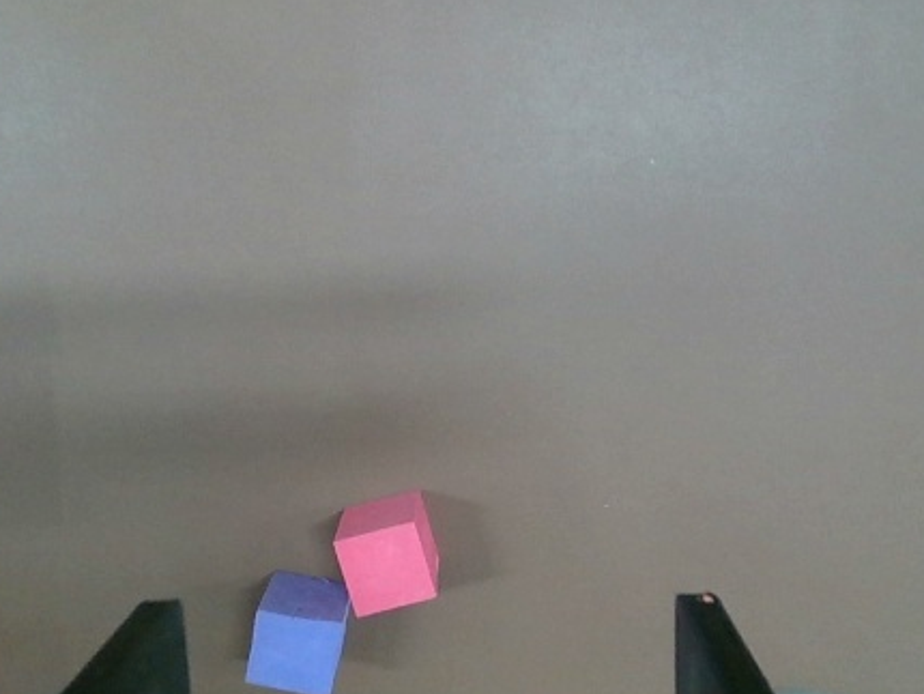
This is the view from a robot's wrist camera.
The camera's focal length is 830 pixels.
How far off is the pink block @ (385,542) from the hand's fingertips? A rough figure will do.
429 millimeters
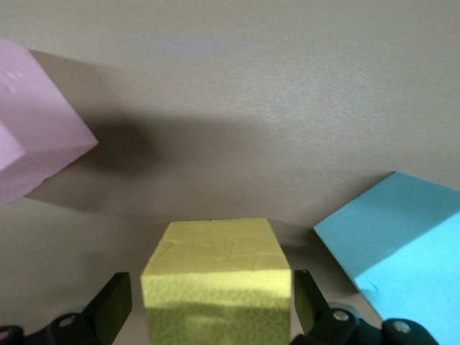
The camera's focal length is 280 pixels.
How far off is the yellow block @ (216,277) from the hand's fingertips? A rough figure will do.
58 millimeters
